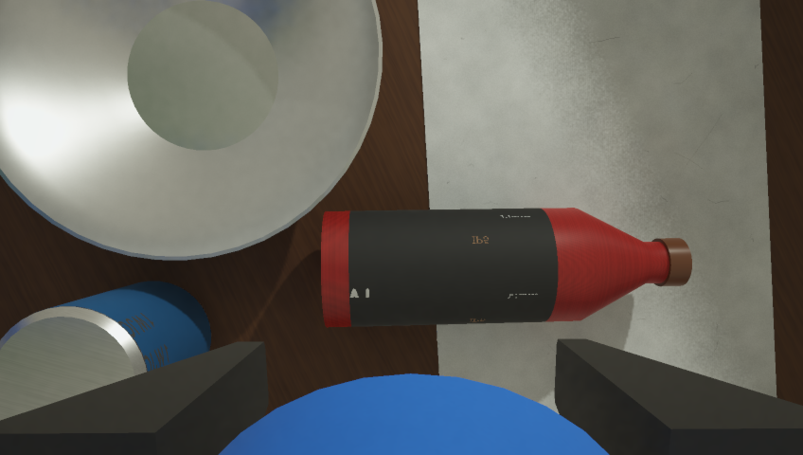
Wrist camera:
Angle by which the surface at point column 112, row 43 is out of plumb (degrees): 59 deg
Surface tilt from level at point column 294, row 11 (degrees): 33 deg
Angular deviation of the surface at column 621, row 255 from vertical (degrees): 59 deg
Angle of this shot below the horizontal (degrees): 87 deg
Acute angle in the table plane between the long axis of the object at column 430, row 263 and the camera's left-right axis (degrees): 1 deg
